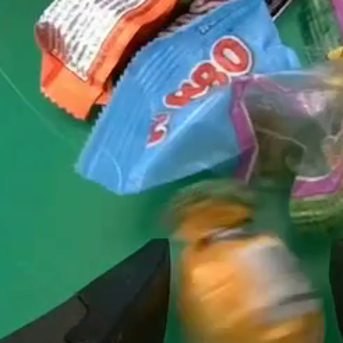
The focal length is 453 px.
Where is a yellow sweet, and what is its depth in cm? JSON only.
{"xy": [248, 303], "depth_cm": 9.7}
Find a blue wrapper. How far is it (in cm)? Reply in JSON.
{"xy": [187, 99], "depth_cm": 11.4}
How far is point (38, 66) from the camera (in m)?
0.161
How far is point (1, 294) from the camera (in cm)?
12.2
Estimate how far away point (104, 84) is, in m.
0.138
